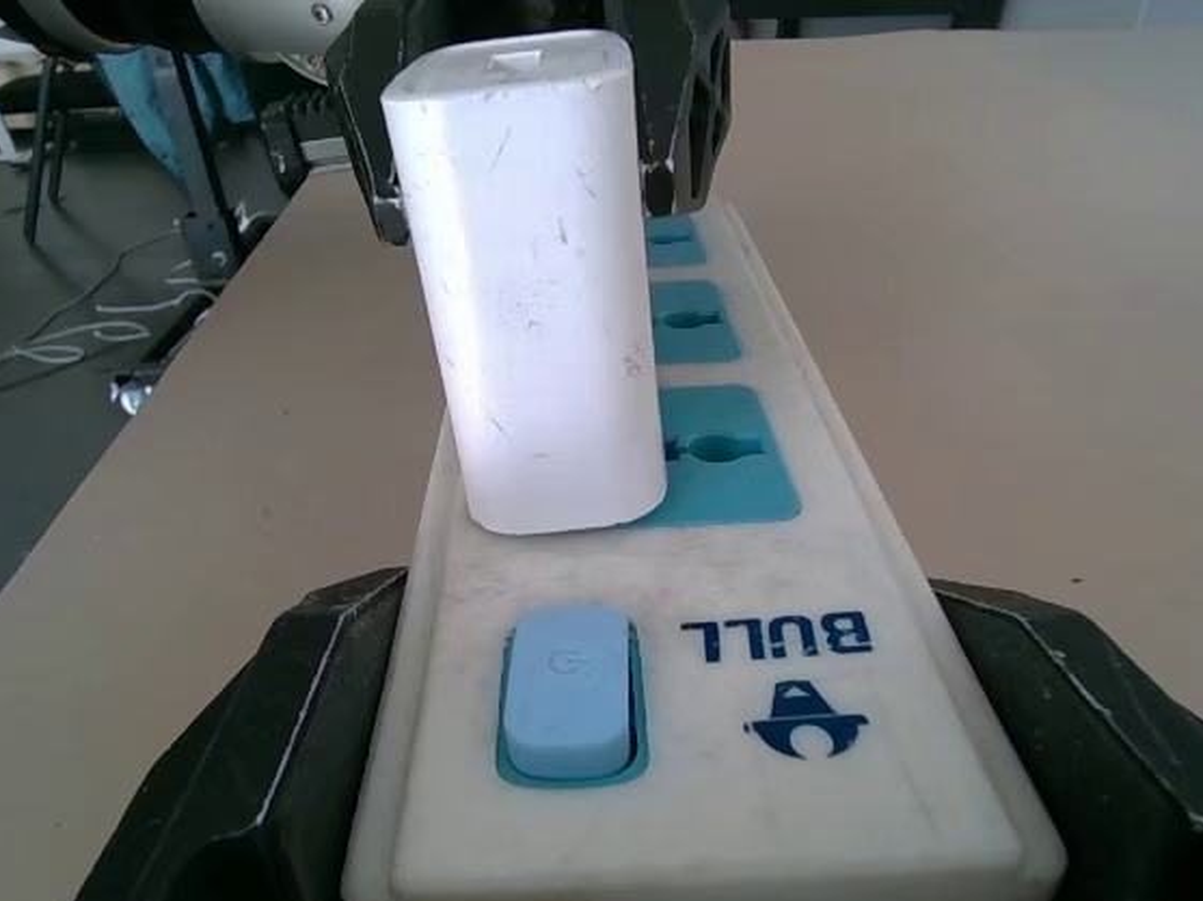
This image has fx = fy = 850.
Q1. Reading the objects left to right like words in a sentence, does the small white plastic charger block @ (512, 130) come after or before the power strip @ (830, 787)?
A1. before

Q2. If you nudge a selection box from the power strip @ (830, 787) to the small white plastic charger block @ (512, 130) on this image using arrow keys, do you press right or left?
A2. left

